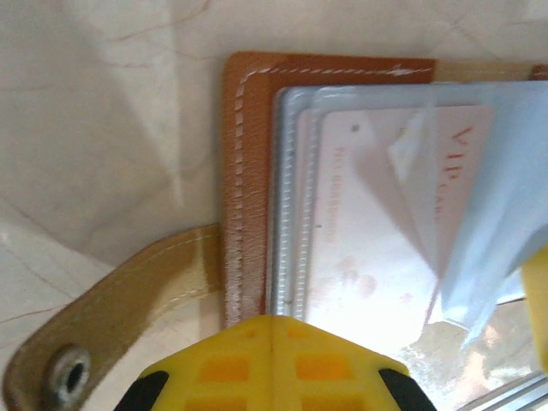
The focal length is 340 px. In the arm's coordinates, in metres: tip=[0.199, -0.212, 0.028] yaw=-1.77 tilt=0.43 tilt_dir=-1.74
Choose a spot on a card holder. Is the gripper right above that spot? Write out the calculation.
Card holder: pixel (244, 171)
Where the gripper would land: (258, 311)
Error right in the image ≈ -0.002 m
Error up in the image ≈ 0.045 m
Image right, in the arm's axes = (cos(yaw), sin(yaw)) = (cos(-1.77), sin(-1.77)) = (-0.198, -0.980)
Image up, in the arm's axes = (-sin(yaw), cos(yaw)) = (0.980, -0.198)
Move = error right * image right + error up * image up = -0.002 * (-0.198, -0.980) + 0.045 * (0.980, -0.198) = (0.044, -0.007) m
New position = tip + move = (0.199, -0.212) + (0.044, -0.007) = (0.243, -0.219) m
Length of the move = sqrt(0.044^2 + (-0.007)^2) = 0.045 m
Lined up (within 0.02 m)? 0.045 >= 0.02, so no
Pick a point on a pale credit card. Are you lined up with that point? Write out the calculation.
Pale credit card: pixel (377, 232)
Where the gripper would land: (258, 311)
Error right in the image ≈ 0.038 m
Error up in the image ≈ 0.020 m
Image right, in the arm's axes = (cos(yaw), sin(yaw)) = (cos(-1.77), sin(-1.77)) = (-0.198, -0.980)
Image up, in the arm's axes = (-sin(yaw), cos(yaw)) = (0.980, -0.198)
Move = error right * image right + error up * image up = 0.038 * (-0.198, -0.980) + 0.020 * (0.980, -0.198) = (0.012, -0.041) m
New position = tip + move = (0.199, -0.212) + (0.012, -0.041) = (0.211, -0.253) m
Length of the move = sqrt(0.012^2 + (-0.041)^2) = 0.043 m
Lined up (within 0.02 m)? 0.043 >= 0.02, so no
